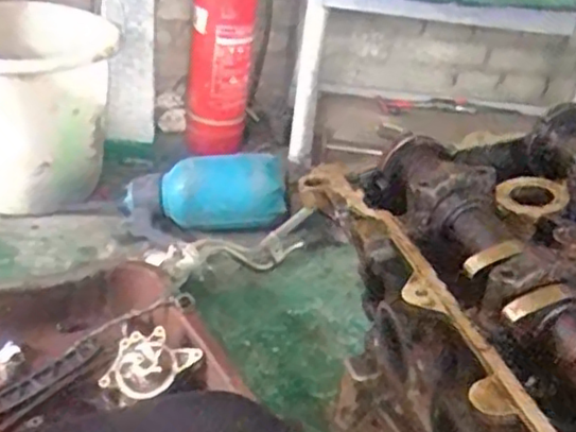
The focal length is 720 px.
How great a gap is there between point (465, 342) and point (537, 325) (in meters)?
0.03

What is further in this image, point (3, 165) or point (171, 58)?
point (171, 58)

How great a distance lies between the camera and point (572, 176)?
41.1 centimetres

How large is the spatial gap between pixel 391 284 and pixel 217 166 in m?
0.98

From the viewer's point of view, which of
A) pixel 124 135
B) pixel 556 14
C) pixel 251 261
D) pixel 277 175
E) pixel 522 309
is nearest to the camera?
pixel 522 309

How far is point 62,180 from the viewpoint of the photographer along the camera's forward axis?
1.30 m

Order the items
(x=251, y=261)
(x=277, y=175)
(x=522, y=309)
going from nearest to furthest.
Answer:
(x=522, y=309)
(x=251, y=261)
(x=277, y=175)

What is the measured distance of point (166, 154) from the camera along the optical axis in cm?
161.4

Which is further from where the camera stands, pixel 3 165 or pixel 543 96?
pixel 543 96

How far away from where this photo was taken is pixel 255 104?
1602 mm

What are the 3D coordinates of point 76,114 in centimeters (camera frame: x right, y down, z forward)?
(-35.9, -17.3, 123.6)

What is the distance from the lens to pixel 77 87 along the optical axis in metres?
1.22

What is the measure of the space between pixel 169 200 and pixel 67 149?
0.643ft

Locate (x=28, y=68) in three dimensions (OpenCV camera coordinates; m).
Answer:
(-0.417, -0.237, 1.168)

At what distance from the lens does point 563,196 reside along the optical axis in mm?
398

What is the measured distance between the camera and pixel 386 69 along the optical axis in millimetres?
1725

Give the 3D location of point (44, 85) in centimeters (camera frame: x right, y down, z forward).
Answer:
(-39.3, -21.0, 117.1)

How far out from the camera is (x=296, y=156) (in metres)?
1.50

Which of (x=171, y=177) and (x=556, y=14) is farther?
(x=171, y=177)

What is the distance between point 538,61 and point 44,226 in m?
1.20

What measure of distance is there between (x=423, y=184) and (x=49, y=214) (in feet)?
3.50

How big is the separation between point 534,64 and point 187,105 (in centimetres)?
84.3

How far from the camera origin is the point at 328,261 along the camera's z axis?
140.7 centimetres
